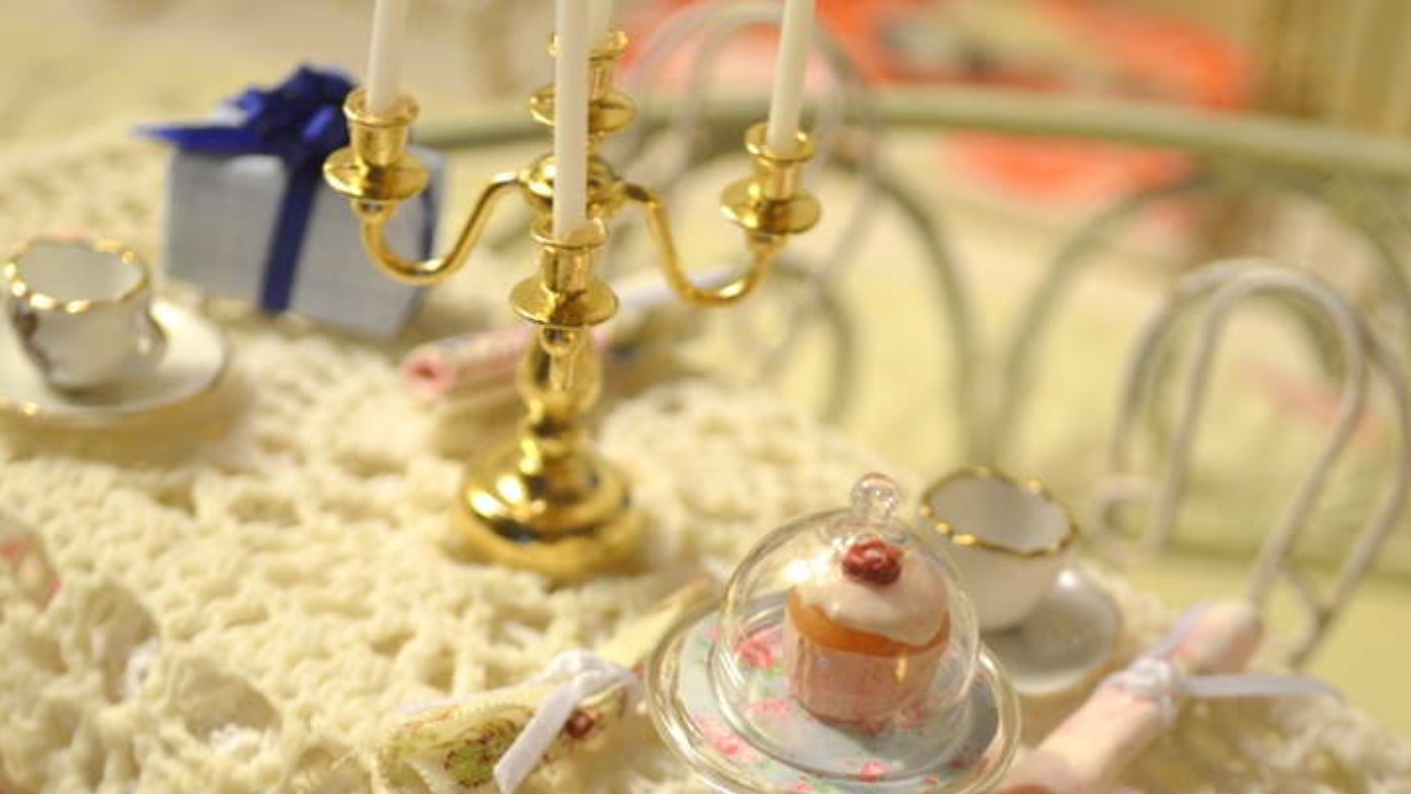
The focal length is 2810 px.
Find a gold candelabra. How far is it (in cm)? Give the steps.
Location: (563, 305)
Edge pixels: (547, 574), (606, 36)
Size in the image = sqrt((606 - 547)**2 + (574 - 36)**2) = 541 px
Actual size ~ 3.4 cm
Distance = focal length * actual size / size in the image = 2810 * 3.4 / 541 = 17.7 cm
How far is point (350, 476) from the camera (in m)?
0.19
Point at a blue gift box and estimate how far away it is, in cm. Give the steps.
Location: (285, 209)
Edge pixels: (154, 126), (409, 317)
Size in the image = sqrt((409 - 154)**2 + (317 - 126)**2) = 319 px
Actual size ~ 2.3 cm
Distance = focal length * actual size / size in the image = 2810 * 2.3 / 319 = 20.3 cm
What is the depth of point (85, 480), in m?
0.19
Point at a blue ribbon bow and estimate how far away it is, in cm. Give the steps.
Location: (283, 140)
Edge pixels: (272, 311), (289, 75)
Size in the image = sqrt((289 - 272)**2 + (311 - 75)**2) = 237 px
Actual size ~ 1.7 cm
Distance = focal length * actual size / size in the image = 2810 * 1.7 / 237 = 20.2 cm
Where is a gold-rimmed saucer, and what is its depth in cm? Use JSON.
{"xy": [101, 403], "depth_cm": 18.9}
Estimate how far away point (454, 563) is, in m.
0.18
